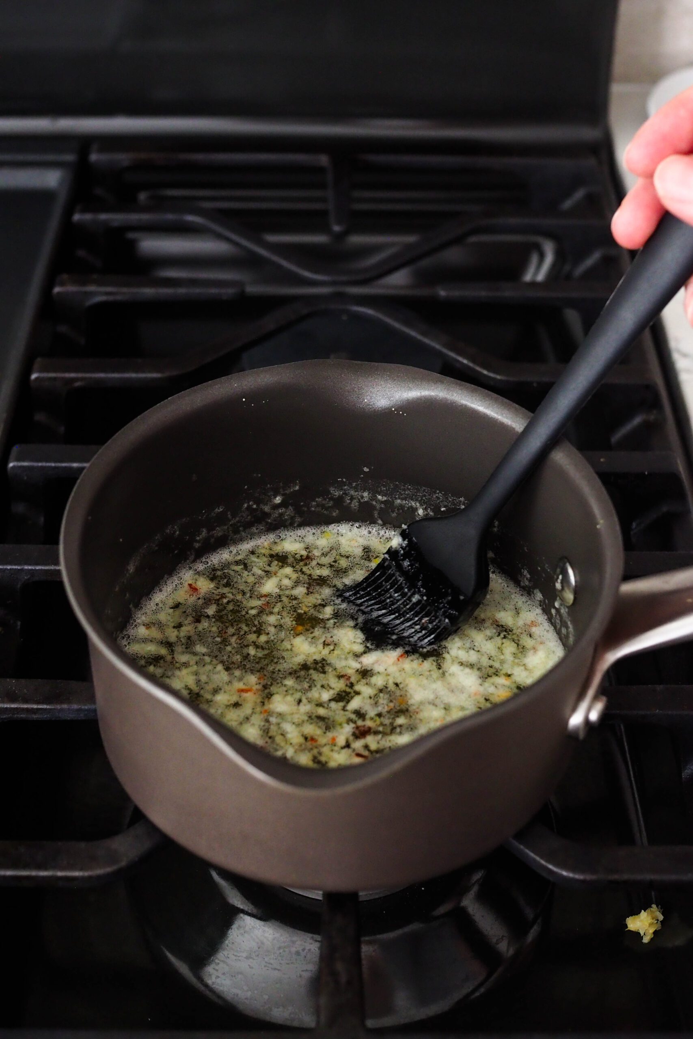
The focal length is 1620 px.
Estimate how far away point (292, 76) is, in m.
0.72
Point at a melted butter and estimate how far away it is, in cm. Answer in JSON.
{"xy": [321, 655], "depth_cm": 54.1}
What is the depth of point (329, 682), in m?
0.53
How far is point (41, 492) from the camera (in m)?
0.56
